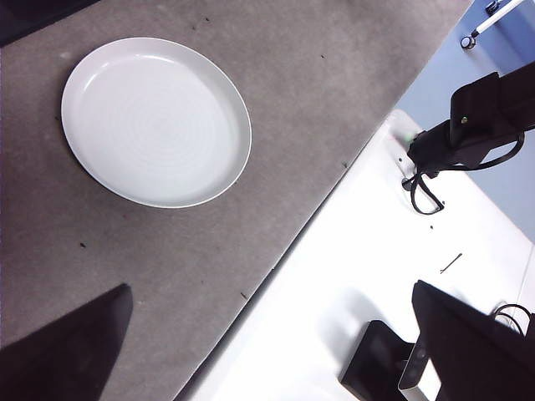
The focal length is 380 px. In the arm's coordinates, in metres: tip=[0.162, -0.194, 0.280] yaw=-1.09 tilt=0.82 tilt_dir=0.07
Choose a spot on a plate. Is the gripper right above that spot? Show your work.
Plate: pixel (84, 74)
Going straight down, the gripper lands at: (163, 333)
Offset right in the image ≈ -0.102 m
Offset up in the image ≈ 0.233 m
Image right, in the arm's axes = (cos(yaw), sin(yaw)) = (cos(-1.09), sin(-1.09)) = (0.462, -0.887)
Image up, in the arm's axes = (-sin(yaw), cos(yaw)) = (0.887, 0.462)
Move = offset right · image right + offset up · image up = -0.102 · (0.462, -0.887) + 0.233 · (0.887, 0.462) = (0.160, 0.198) m
Goal = tip + move = (0.162, -0.194) + (0.160, 0.198) = (0.322, 0.004) m
Length of the move = √(0.160² + 0.198²) = 0.255 m
Lined up (within 0.02 m)? 0.255 ≥ 0.02, so no
